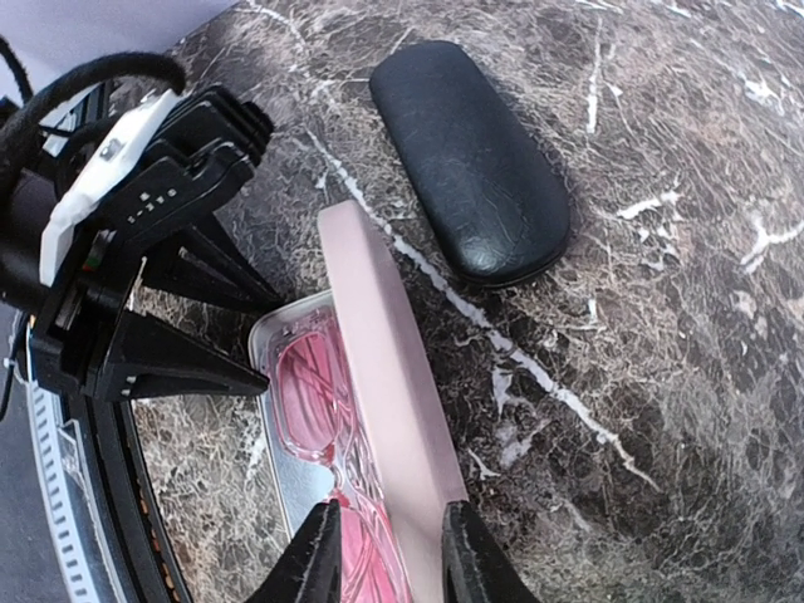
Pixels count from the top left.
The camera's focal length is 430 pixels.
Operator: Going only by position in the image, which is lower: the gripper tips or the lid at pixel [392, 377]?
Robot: The gripper tips
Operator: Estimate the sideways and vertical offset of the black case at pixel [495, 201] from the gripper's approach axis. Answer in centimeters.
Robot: Right by 4.3 cm, up by 5.1 cm
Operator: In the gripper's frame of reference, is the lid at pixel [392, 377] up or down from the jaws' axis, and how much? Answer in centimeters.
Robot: Up by 2.2 cm
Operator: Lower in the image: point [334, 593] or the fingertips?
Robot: Point [334, 593]
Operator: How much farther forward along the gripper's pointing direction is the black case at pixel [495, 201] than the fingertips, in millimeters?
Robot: 112 mm
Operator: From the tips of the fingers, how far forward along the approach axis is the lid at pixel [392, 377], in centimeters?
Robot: 3.0 cm
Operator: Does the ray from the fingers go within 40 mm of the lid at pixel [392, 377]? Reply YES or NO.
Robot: YES
